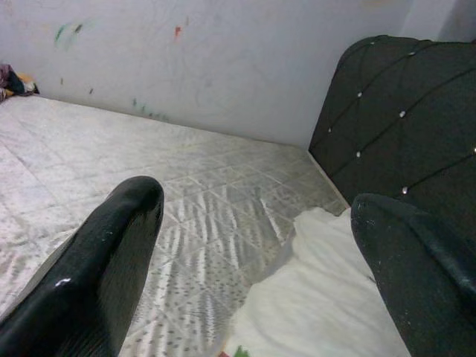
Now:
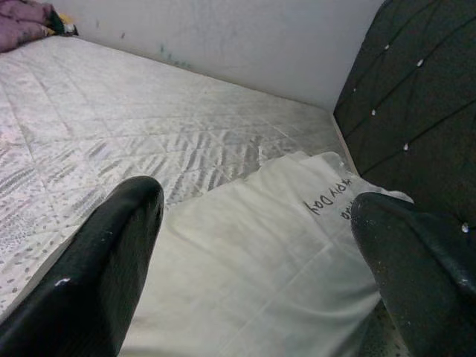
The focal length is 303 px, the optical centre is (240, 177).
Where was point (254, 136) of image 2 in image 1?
[253, 188]
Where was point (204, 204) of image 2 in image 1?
[280, 297]
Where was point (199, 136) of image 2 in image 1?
[204, 197]
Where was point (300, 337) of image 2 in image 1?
out of view
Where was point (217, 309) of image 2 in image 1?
out of view
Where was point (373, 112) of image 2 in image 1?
[358, 154]
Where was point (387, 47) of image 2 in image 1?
[359, 94]
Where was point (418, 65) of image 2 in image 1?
[400, 115]
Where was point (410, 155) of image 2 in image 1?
[411, 199]
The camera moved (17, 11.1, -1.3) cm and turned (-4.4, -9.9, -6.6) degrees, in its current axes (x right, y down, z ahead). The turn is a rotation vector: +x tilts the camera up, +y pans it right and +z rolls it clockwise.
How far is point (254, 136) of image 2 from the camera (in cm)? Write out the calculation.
Same point in image 1: (253, 188)
Lens distortion: small
With the camera's turn undone = (253, 188) rotated by (4.4, 9.9, 6.6) degrees = (306, 169)
Parallax in x = 306 - 254 = 52 px
Pixels from centre = 306 - 240 = 66 px
Depth = (focal length * move right - pixels from centre * move ahead) / parallax = (303 * 17 - 66 * (-1.3)) / 52 = (5151 - (-85.8)) / 52 = 5236.8 / 52 = 100.7 cm
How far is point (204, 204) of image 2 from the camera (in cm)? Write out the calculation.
Same point in image 1: (280, 297)
Lens distortion: small
With the camera's turn undone = (280, 297) rotated by (4.4, 9.9, 6.6) degrees = (320, 281)
Parallax in x = 320 - 204 = 116 px
Pixels from centre = 320 - 240 = 80 px
Depth = (focal length * move right - pixels from centre * move ahead) / parallax = (303 * 17 - 80 * (-1.3)) / 116 = (5151 - (-104)) / 116 = 5255 / 116 = 45.3 cm
